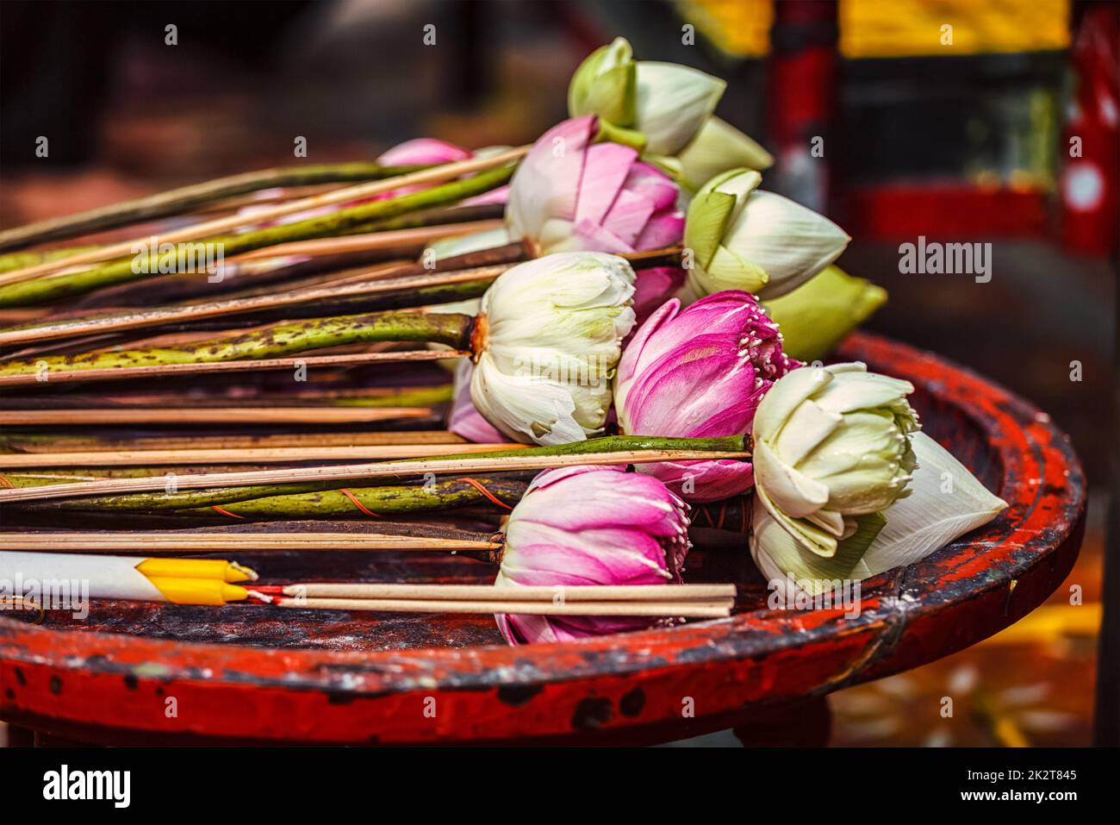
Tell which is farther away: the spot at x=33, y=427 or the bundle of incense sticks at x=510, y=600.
the spot at x=33, y=427
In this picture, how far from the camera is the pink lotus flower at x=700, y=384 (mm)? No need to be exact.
535 millimeters
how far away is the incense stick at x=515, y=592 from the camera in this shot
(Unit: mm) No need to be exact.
503 millimeters
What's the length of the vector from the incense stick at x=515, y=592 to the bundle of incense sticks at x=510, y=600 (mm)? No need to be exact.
5 millimeters
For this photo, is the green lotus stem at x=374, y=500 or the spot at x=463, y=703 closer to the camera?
the spot at x=463, y=703
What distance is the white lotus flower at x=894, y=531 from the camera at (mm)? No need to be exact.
541 millimeters
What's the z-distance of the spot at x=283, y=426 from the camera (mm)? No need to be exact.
617 millimeters
